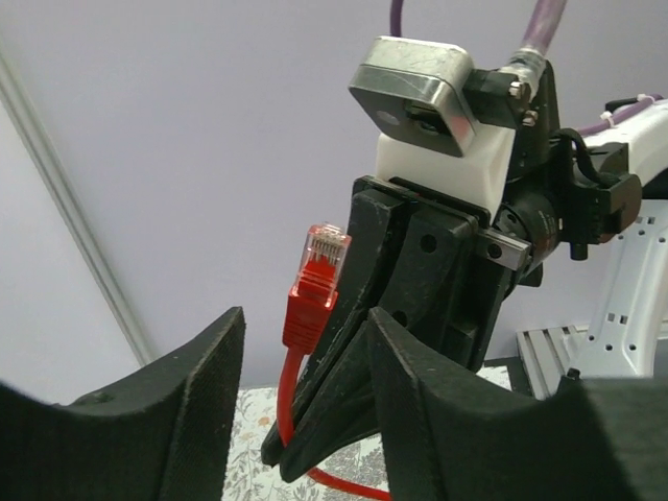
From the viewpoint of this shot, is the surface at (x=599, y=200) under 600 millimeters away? Yes
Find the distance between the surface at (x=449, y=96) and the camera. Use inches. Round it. Roughly 6 inches.
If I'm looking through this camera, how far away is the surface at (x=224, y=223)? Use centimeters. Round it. About 78 centimeters from the camera.
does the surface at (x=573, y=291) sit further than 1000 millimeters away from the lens No
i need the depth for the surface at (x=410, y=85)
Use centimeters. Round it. Depth: 16 centimeters.
